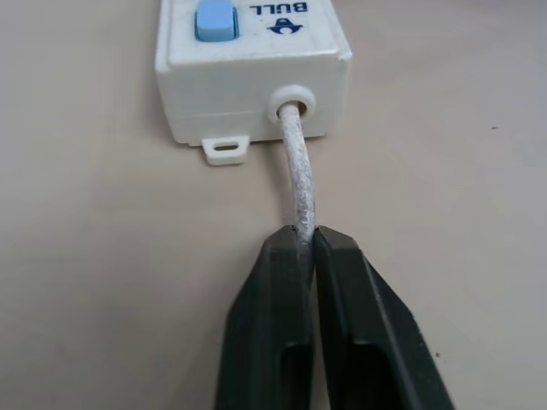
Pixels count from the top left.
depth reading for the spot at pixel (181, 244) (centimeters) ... 11.3
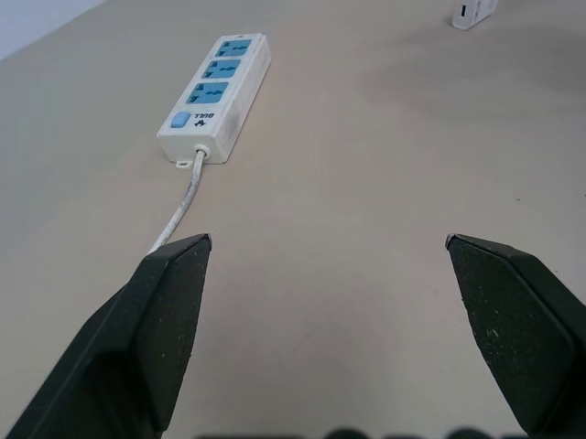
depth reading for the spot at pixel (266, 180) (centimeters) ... 29.2
